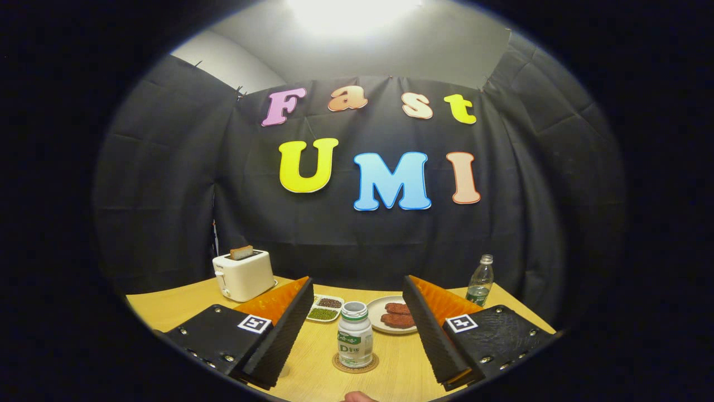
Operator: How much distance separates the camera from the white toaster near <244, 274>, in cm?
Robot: Around 43.1 cm.
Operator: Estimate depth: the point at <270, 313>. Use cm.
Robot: The depth is 7.9 cm.
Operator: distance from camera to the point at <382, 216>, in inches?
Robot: Its depth is about 29.4 in.
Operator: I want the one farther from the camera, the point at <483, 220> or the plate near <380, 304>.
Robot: The point at <483, 220>, I'd say.
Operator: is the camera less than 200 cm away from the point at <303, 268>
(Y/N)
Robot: Y.
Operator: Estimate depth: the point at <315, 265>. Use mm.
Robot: I'd say 751 mm.
